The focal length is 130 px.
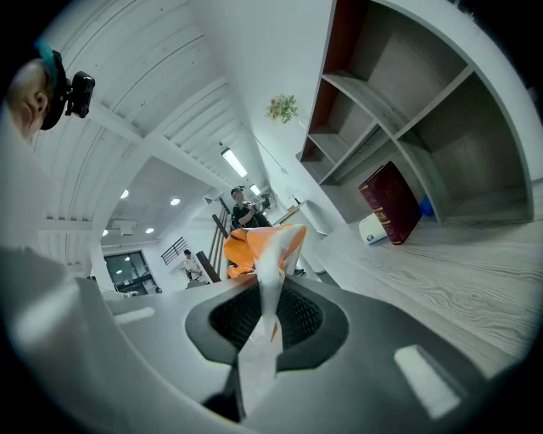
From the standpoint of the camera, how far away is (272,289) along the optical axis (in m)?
0.091

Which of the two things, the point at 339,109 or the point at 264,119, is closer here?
the point at 339,109

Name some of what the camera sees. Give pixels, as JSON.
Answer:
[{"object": "orange pack", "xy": [259, 246]}]

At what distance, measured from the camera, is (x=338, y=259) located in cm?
51.0

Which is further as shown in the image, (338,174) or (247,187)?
(247,187)

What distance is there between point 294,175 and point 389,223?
56.41 inches

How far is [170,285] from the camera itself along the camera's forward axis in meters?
3.784

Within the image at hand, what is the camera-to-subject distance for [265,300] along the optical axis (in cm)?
9.2

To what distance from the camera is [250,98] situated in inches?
41.11

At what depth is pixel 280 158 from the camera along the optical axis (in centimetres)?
169.7

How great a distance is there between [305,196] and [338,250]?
50.79 inches

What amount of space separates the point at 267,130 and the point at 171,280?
5.842 meters

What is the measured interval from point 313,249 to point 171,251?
5.526 m

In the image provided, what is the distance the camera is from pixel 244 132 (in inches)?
91.06

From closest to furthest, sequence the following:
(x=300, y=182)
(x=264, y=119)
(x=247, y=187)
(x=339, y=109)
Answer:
(x=339, y=109), (x=264, y=119), (x=300, y=182), (x=247, y=187)

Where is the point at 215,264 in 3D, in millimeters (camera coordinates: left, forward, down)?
(1560, 3227, 1386)

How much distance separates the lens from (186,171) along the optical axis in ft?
6.648

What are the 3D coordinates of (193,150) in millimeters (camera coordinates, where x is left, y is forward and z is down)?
(1392, 1947, -1139)
